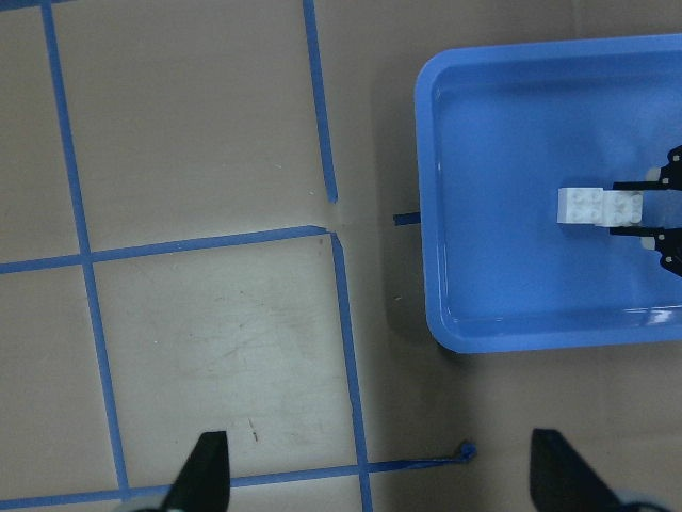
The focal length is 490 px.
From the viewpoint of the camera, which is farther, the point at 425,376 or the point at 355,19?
the point at 425,376

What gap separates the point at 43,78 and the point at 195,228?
0.20 m

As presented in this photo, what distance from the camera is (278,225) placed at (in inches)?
18.48

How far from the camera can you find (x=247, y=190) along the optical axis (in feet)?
1.53

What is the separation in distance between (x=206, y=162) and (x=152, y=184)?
5.5cm

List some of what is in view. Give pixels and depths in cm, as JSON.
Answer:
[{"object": "tray", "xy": [512, 140], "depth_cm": 45.6}]

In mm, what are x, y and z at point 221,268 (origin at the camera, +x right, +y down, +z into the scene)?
(-120, 12, 474)

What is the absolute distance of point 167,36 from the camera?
0.46 meters

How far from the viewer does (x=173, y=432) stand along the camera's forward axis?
490mm

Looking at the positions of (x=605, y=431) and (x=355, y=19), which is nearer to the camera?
(x=355, y=19)

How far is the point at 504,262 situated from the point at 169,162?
330 mm

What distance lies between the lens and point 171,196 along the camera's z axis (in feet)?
1.54

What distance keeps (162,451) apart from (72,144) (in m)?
0.31

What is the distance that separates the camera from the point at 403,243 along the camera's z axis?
46.8 centimetres

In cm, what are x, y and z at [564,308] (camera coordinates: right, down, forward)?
(20.9, 5.1, 47.0)

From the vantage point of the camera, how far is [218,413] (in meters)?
0.49

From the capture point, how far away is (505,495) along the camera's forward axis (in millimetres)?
490
